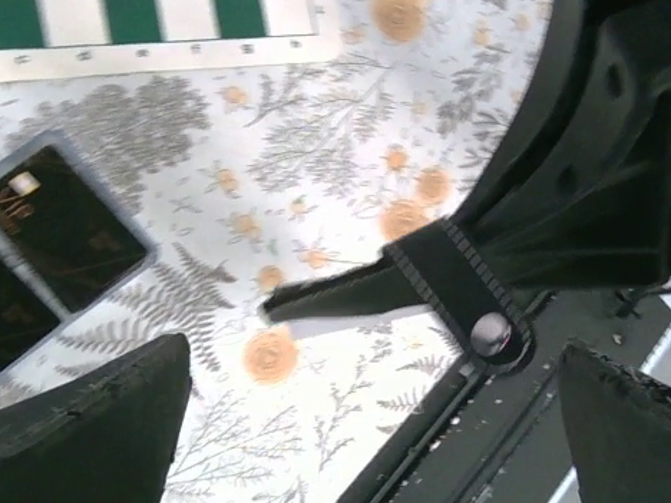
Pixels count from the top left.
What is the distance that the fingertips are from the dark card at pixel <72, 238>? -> 29.3cm
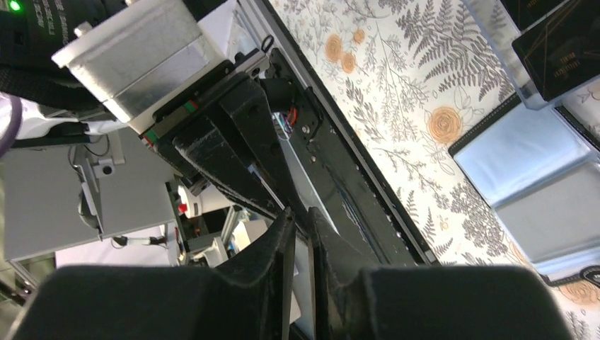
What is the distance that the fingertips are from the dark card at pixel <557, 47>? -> 21.7cm
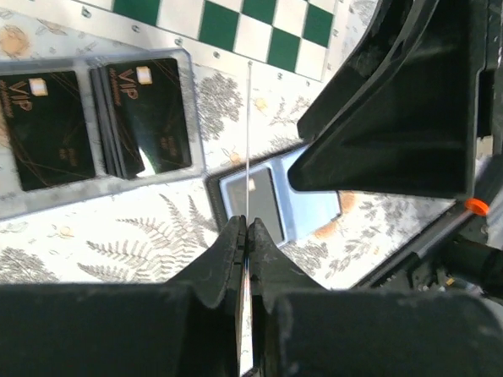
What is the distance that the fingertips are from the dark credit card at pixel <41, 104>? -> 20.8cm
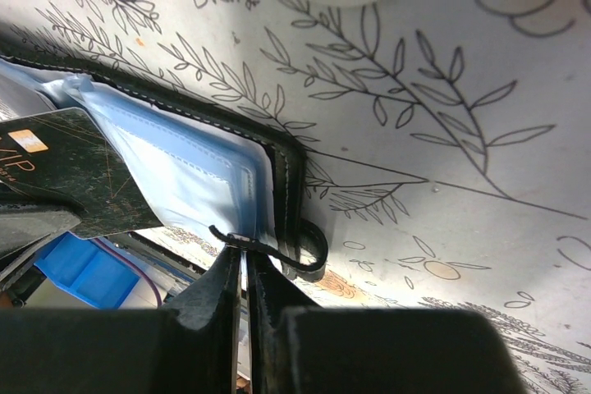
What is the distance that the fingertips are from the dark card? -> 8.5cm
